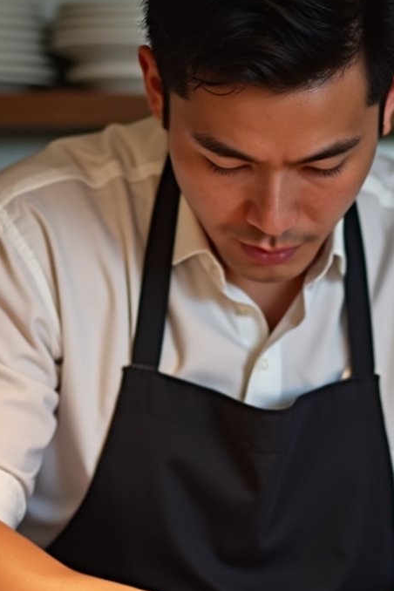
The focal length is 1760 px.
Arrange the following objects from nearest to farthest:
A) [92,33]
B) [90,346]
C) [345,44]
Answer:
[345,44] → [90,346] → [92,33]

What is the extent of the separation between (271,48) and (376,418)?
52 cm

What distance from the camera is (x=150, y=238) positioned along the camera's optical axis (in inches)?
75.3

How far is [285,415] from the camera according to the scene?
1.83m

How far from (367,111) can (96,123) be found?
118 centimetres

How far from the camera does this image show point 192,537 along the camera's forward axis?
1828 millimetres

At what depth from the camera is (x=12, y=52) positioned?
2.81m

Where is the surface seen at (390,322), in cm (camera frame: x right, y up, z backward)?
(21, -3, -195)

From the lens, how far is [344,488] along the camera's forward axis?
6.15ft

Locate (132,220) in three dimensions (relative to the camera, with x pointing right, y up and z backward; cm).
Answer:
(-7, 8, -194)

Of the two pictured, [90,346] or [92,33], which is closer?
[90,346]

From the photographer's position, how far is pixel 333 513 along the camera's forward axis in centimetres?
187

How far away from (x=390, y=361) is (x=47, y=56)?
1193 millimetres

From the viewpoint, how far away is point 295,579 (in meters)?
1.85

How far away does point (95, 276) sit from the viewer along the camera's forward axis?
74.2 inches

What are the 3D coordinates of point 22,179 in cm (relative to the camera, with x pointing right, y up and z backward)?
(-19, 13, -191)

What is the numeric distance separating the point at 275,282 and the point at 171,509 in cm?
27

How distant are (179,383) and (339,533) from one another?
234 mm

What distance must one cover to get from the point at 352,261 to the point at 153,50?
1.27ft

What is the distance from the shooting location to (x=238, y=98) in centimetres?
156

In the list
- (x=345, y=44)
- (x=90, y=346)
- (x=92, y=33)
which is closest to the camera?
(x=345, y=44)
